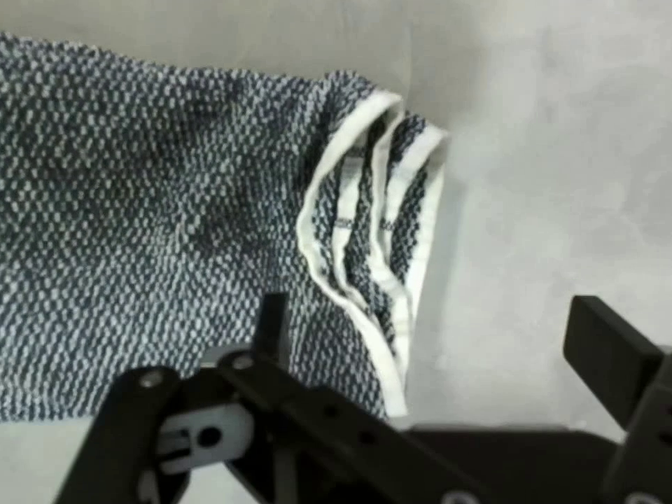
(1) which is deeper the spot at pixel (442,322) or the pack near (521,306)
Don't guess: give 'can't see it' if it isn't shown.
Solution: can't see it
